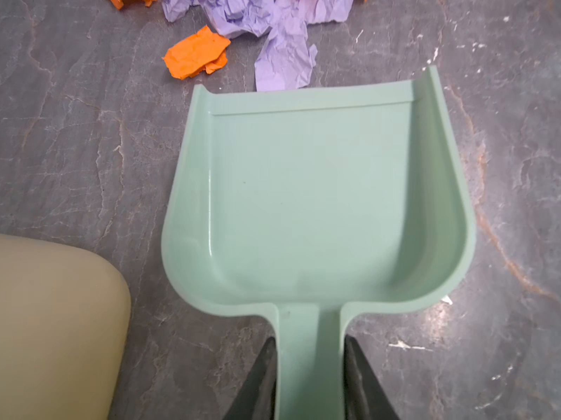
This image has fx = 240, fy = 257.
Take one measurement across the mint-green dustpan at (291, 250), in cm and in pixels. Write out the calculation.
Physical size ≈ 12.7 cm
Opposite edges: (162, 261), (475, 235)
Size in the image = √((475 − 162)² + (261 − 235)²) = 314 px
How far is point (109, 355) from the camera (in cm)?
16.3
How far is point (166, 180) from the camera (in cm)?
20.7
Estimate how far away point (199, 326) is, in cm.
18.2
